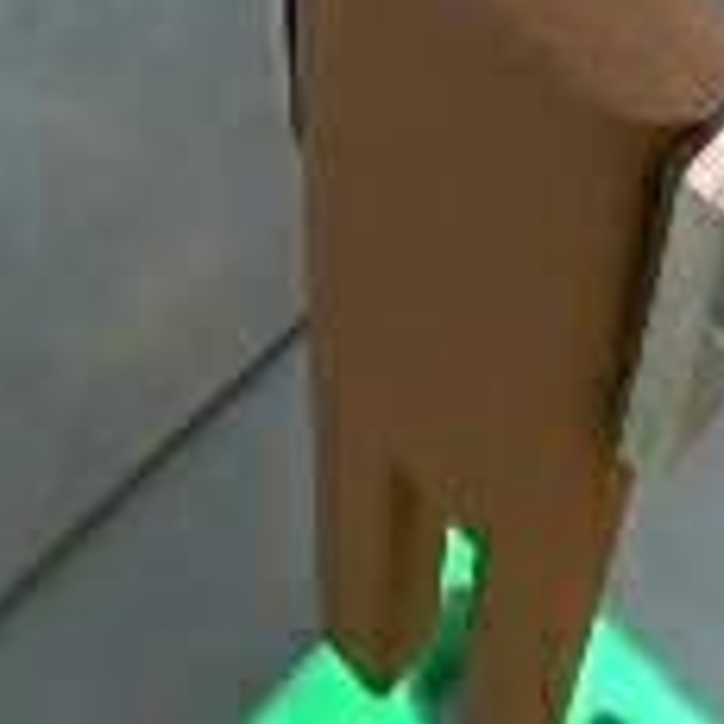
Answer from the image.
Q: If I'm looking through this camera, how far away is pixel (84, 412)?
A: 44.4 centimeters.
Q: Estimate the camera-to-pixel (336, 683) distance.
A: 34.9 centimeters.
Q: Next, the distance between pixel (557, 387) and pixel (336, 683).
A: 22.8 centimeters.
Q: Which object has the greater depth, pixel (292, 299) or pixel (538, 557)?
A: Pixel (292, 299).
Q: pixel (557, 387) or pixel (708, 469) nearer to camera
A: Pixel (557, 387).
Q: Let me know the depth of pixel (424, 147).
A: 14.0 centimeters.
